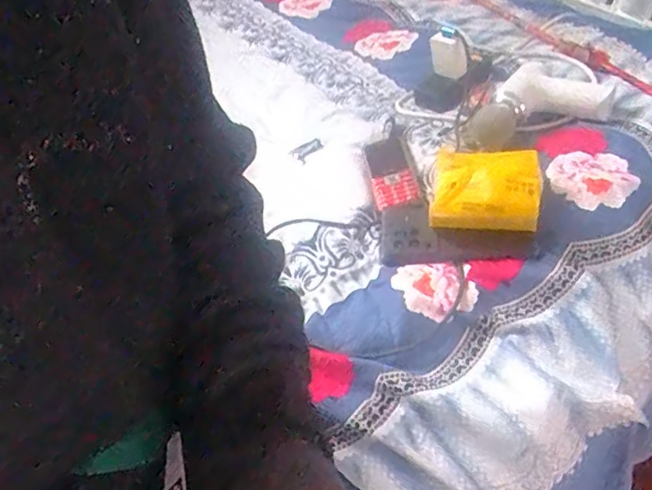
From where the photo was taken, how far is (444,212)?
2.010 ft

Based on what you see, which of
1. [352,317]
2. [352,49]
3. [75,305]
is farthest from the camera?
[352,49]

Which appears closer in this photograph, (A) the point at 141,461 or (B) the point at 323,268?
(A) the point at 141,461

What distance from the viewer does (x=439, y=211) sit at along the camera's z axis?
2.025ft

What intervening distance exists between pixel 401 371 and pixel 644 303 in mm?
254

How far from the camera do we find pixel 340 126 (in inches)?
31.73

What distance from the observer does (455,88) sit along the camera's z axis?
2.573 ft

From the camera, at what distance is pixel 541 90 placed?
76.5 cm

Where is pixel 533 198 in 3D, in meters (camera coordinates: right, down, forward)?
(0.210, -0.048, 0.591)

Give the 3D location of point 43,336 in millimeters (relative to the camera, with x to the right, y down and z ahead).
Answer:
(-148, 48, 322)

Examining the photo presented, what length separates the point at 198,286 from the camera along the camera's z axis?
34.6cm

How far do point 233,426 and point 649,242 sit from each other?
48.6cm

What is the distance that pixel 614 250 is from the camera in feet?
1.976

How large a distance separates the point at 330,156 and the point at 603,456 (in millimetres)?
458

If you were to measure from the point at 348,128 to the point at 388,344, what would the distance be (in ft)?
1.111

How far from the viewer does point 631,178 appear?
0.626 m

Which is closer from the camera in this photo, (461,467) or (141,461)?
(141,461)

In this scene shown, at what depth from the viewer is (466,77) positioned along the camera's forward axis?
779 millimetres

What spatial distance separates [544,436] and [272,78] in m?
0.646

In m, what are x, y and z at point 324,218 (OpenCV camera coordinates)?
(-0.001, -0.031, 0.696)

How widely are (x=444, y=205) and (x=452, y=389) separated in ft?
0.619

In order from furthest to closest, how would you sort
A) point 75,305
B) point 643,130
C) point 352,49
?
point 352,49
point 643,130
point 75,305
